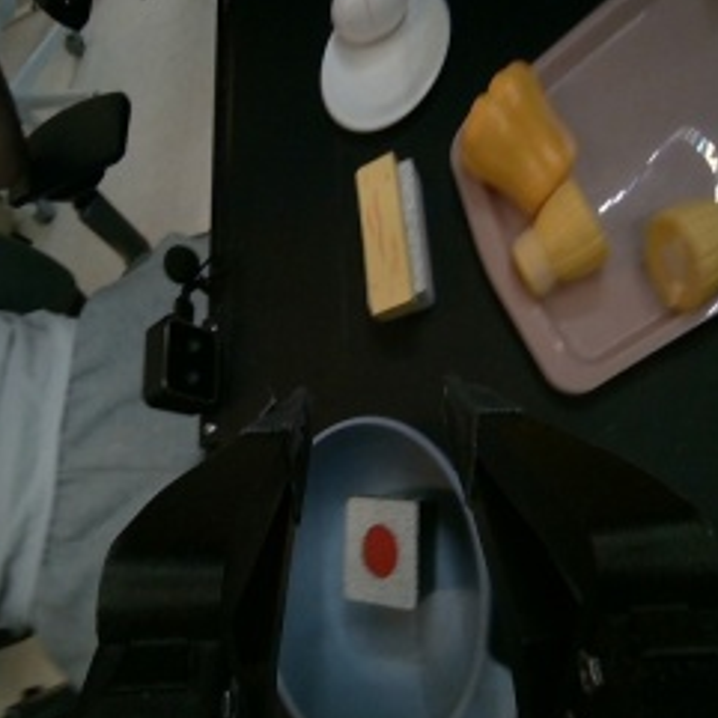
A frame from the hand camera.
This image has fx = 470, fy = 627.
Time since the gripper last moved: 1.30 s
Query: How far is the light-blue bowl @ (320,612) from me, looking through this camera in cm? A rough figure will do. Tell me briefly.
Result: It's roughly 28 centimetres from the lens.
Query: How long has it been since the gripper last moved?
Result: 1.30 s
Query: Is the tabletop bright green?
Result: No, it's black.
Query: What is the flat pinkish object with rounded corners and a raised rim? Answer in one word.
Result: Tray
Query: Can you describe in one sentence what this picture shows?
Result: A black gripper is over a dark tabletop with a bluish bowl holding a pale block with a red spot, a yellow-and-grey block, a white round-based object, and a pinkish tray of yellow toy food.
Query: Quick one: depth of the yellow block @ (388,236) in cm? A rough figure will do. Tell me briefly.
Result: 29 centimetres.
